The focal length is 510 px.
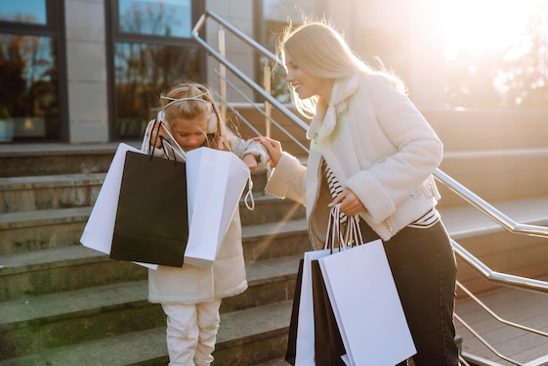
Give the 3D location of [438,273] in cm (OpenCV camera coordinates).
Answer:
(55, 30, 170)

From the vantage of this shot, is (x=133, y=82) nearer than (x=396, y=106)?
No

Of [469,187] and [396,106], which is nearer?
[396,106]

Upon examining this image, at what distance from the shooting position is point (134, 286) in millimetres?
2753

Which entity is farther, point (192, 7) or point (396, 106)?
point (192, 7)

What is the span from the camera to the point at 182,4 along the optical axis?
19.1 feet

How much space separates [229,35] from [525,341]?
15.0 ft

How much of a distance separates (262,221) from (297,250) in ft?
1.12

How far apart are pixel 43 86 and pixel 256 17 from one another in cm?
269

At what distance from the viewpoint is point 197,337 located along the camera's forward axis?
212cm

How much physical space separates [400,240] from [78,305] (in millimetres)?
1600

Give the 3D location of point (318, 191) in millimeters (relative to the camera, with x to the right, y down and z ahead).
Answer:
(162, 30, 1836)

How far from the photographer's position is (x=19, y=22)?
16.4ft

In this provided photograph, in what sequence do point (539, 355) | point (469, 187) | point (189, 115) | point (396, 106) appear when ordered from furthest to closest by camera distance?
point (469, 187), point (539, 355), point (189, 115), point (396, 106)

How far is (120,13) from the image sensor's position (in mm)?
5494

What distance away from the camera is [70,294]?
262 cm

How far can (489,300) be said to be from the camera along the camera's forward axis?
389cm

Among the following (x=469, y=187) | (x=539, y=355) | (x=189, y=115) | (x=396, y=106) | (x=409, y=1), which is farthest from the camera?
(x=409, y=1)

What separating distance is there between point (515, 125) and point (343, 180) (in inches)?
291

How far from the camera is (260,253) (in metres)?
3.23

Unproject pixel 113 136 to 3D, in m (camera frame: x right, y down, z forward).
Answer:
(-1.71, -0.49, 5.41)

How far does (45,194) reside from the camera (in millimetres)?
3213

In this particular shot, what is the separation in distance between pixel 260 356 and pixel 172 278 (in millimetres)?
777
